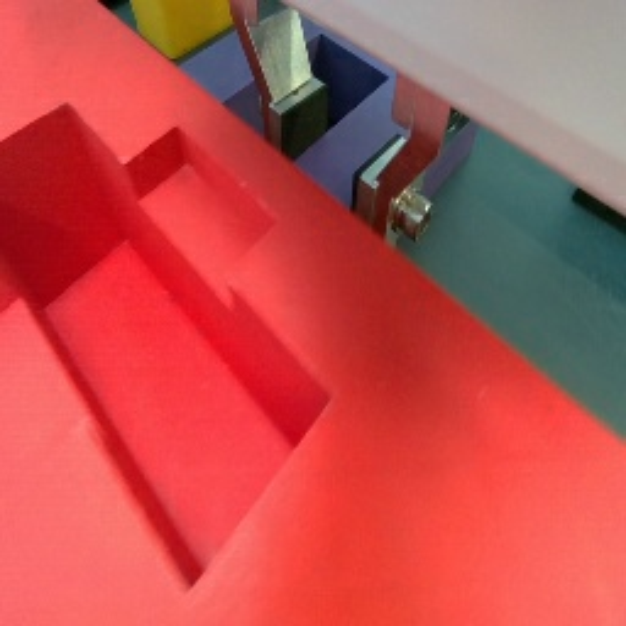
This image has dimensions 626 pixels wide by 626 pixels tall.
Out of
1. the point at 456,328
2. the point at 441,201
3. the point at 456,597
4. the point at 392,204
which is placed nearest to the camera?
the point at 456,597

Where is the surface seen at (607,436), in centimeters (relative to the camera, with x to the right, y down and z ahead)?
(5.4, 1.6, 6.8)

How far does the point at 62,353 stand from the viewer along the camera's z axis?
0.103 meters

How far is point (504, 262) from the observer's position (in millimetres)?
155

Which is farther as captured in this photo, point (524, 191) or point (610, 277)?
point (524, 191)

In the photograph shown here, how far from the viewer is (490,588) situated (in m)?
0.058

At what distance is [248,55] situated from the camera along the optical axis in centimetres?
14.5

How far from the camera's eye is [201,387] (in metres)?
0.123

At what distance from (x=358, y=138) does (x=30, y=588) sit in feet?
0.512

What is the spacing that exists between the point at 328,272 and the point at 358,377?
0.065 feet

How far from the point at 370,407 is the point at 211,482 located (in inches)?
2.36

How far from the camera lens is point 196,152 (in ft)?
0.348

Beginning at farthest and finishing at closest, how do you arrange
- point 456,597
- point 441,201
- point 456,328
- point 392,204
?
point 441,201 → point 392,204 → point 456,328 → point 456,597

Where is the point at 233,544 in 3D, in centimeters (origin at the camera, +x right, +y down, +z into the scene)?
(-1.1, 2.7, 6.1)

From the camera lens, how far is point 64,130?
11.5cm

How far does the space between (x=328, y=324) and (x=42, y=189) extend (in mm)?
100

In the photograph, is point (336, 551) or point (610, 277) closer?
point (336, 551)

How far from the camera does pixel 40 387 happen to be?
3.26 inches

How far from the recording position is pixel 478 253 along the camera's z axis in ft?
0.515

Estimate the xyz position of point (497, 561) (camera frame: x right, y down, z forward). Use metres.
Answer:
(0.030, 0.029, 0.059)

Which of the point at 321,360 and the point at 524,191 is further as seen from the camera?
the point at 524,191

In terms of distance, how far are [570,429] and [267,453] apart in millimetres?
76
